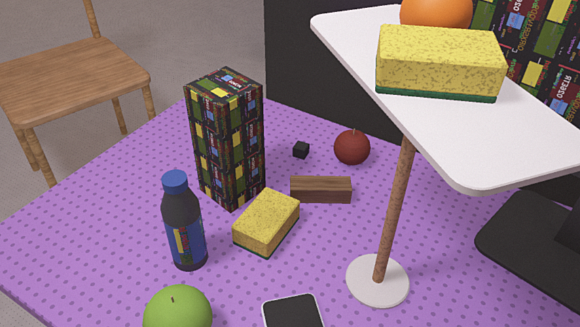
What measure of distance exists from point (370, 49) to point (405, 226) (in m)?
0.338

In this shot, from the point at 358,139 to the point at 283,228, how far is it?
0.685 ft

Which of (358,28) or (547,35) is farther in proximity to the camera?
(547,35)

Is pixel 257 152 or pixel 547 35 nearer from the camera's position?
pixel 547 35

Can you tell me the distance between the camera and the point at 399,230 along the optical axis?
0.673m

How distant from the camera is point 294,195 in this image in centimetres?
70.0

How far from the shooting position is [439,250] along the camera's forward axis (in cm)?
64.6

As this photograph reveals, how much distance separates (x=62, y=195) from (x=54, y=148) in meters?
1.384

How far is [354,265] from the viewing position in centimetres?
61.5

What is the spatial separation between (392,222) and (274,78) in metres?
0.764

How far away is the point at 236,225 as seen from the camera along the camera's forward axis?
626 millimetres

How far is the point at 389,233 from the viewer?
52.8 cm

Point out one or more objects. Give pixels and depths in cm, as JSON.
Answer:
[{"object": "block", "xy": [321, 189], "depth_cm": 69.3}, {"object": "sponge", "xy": [265, 223], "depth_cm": 62.9}, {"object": "box", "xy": [227, 136], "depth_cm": 60.3}, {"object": "bottle", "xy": [183, 222], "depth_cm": 54.9}]

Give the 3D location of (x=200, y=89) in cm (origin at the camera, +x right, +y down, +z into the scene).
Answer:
(-11.9, -9.8, 59.6)

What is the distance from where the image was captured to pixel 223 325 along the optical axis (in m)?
0.555

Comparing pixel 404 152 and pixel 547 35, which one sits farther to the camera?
pixel 547 35

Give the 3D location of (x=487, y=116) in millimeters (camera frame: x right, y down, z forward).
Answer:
(150, -36, 344)

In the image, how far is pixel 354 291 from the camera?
584 millimetres
